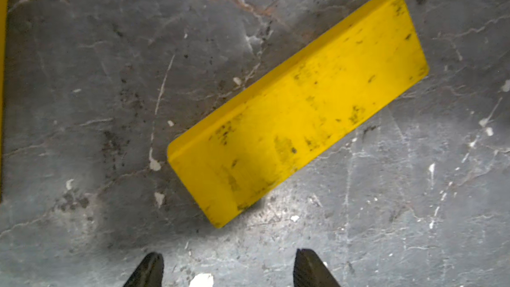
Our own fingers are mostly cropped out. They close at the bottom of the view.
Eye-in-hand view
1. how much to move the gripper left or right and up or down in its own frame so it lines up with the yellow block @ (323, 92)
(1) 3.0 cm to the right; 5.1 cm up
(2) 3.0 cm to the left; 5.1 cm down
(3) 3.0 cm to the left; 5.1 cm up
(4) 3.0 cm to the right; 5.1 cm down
1
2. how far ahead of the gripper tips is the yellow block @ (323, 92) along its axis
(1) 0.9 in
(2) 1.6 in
1
